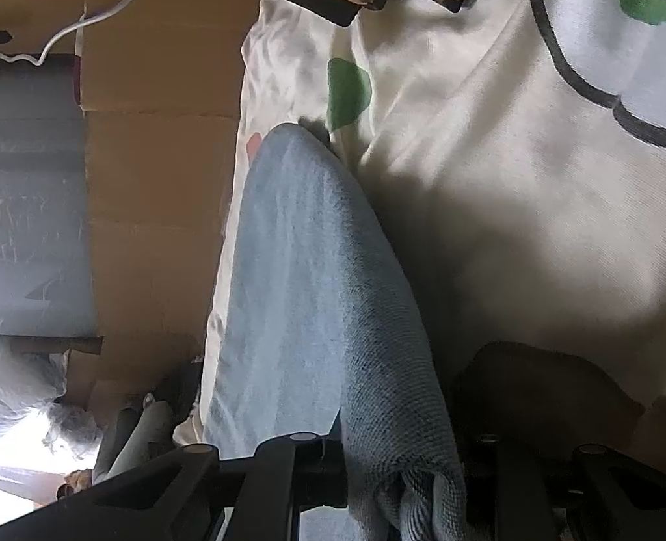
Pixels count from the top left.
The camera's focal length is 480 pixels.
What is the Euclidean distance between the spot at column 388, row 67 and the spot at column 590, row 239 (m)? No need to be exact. 0.12 m
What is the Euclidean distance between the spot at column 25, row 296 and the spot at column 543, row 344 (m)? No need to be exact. 0.95 m
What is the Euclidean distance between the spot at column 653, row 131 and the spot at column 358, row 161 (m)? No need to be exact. 0.15 m
